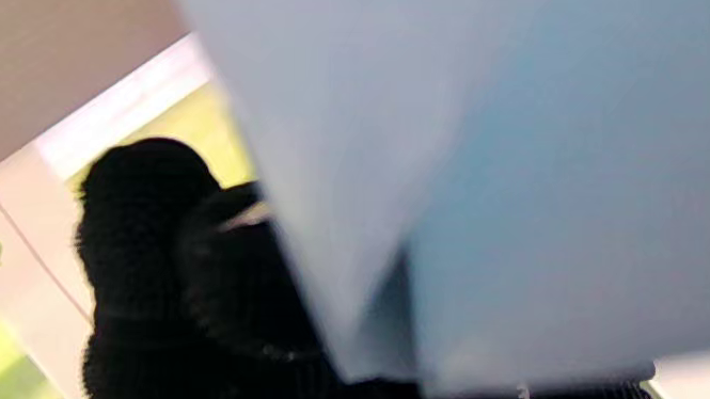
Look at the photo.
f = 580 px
How far does the point at (169,270) lie from the point of view of this shot? (Unit: inches) Just the number.
3.5

Work out which of the point at (40,31) and the point at (141,32) is closer to the camera.
point at (40,31)

Estimate how far from the lens the point at (31,125) is. (Unit: inches) Just the number.
15.6

